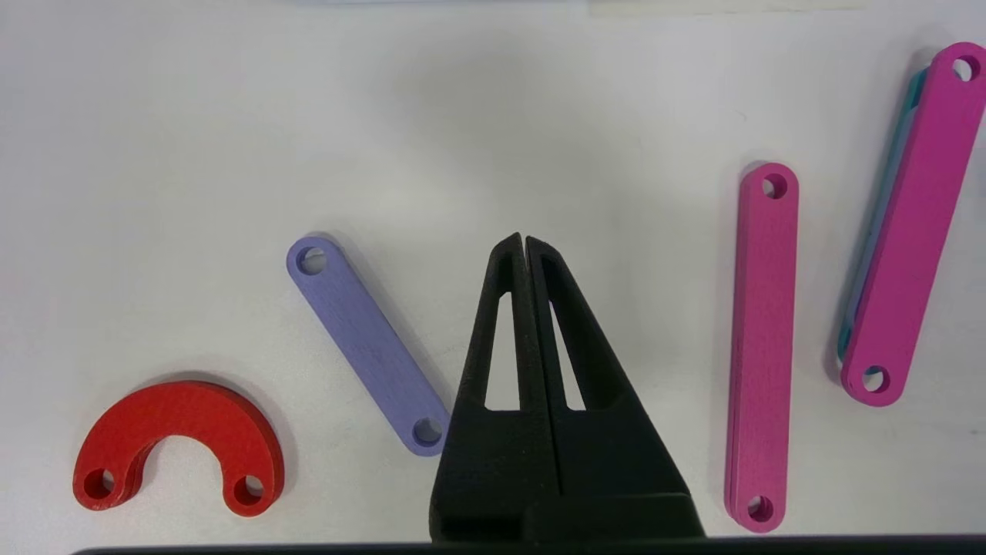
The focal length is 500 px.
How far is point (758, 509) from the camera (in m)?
0.175
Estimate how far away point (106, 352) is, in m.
0.178
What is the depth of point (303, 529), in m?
0.175
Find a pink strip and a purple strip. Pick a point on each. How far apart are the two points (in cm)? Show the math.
Pink strip: at (762, 339), depth ≈ 17.3 cm
Purple strip: at (366, 344), depth ≈ 17.0 cm
Gap across the image ≈ 13.8 cm
Depth gap = 17.3 - 17.0 = 0.3 cm
Total distance = √(gap across the image² + depth gap²) = √(13.8² + 0.3²) = 13.8 cm
